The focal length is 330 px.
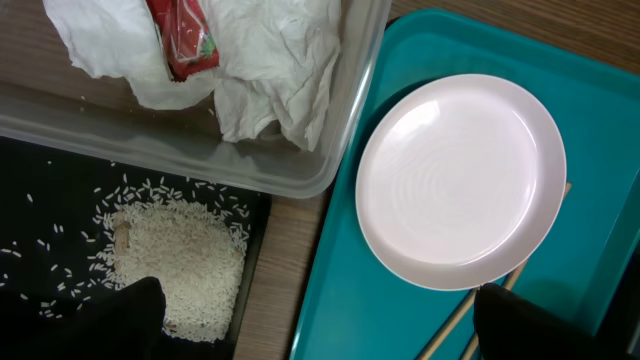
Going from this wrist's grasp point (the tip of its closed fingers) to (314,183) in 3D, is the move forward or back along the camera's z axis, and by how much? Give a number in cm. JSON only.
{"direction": "forward", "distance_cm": 8.6}

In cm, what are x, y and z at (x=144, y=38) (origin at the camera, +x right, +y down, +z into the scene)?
(-12.7, -10.2, 23.1)

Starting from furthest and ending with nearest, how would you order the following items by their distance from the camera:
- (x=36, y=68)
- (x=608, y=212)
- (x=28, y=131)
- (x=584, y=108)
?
(x=608, y=212)
(x=584, y=108)
(x=36, y=68)
(x=28, y=131)

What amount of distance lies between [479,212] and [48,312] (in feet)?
1.28

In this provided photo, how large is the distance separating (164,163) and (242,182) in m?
0.04

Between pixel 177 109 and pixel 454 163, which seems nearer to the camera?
pixel 177 109

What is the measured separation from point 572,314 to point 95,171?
476mm

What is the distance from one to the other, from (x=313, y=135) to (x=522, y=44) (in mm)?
195

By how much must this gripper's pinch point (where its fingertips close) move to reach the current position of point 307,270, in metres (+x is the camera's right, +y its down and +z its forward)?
(-0.011, 0.048, 0.201)

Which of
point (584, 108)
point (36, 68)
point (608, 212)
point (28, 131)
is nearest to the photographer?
point (28, 131)

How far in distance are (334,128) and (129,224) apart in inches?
7.76

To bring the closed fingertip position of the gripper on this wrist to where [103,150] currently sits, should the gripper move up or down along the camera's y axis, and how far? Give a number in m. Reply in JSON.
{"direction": "up", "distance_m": 0.049}

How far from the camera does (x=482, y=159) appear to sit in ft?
0.95

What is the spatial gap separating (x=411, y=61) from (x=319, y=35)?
0.09m

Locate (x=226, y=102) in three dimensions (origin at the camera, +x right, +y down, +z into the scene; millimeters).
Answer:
(-72, -60, 249)

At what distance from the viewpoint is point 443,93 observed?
0.27 metres

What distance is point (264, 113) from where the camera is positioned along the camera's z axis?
248mm

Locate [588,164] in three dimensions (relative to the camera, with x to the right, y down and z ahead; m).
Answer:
(0.254, -0.016, 0.304)

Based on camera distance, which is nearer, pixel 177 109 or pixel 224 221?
pixel 177 109

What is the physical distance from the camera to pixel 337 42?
22.3 centimetres

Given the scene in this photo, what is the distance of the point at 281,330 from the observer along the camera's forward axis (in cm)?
30.7

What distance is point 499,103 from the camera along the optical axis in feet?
0.90

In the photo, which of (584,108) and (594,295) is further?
(594,295)

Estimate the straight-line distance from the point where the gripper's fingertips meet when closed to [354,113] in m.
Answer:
0.11

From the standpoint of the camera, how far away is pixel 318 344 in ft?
1.03

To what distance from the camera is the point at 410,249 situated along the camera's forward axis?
0.984 ft

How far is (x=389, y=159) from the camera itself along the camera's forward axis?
0.917 ft
